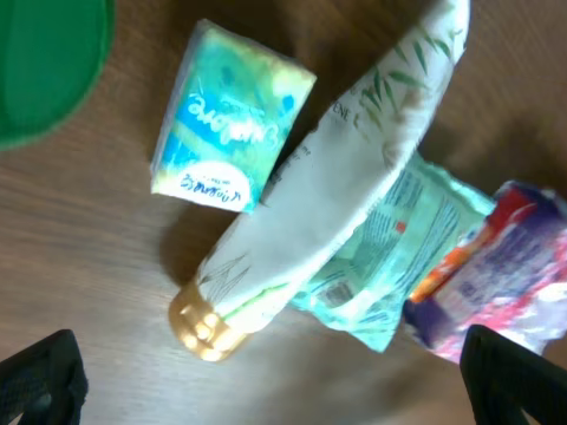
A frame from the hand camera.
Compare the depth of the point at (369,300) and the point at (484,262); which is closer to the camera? the point at (369,300)
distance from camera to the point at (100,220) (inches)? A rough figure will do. around 8 inches
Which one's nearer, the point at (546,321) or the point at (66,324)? the point at (66,324)
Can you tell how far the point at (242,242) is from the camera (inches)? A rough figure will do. around 8 inches
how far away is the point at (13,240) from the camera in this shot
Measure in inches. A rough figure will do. around 7 inches
